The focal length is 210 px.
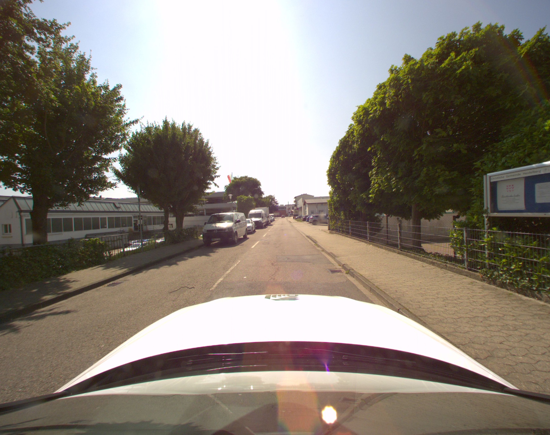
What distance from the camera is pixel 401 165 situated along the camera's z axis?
6672 mm

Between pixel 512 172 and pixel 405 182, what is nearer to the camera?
pixel 512 172

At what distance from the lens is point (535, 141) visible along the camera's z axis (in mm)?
3273

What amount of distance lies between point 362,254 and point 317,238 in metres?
5.89

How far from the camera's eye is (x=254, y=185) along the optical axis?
5163 cm

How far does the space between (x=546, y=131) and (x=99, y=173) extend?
12829mm

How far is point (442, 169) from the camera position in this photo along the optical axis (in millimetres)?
6230

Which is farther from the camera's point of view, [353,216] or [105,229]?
[105,229]

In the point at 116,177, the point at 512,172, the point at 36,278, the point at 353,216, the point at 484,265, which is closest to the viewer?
the point at 512,172

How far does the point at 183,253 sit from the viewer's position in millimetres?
9869

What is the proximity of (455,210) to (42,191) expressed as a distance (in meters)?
12.6

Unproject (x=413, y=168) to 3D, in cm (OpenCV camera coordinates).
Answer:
(404, -142, 620)

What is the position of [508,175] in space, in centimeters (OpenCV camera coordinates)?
(395, -68, 354)

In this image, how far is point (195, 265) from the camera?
271 inches

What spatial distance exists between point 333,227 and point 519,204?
12394 mm

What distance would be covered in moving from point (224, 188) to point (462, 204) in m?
49.2

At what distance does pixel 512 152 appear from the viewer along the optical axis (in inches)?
141

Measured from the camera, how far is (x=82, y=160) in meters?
7.43

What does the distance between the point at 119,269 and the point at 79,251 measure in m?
1.74

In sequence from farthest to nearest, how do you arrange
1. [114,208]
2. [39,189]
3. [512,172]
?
[114,208] → [39,189] → [512,172]

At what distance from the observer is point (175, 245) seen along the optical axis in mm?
12148

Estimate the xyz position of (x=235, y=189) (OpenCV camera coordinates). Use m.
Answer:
(-10.47, -6.26, 49.17)

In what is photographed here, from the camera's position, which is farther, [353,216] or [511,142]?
[353,216]
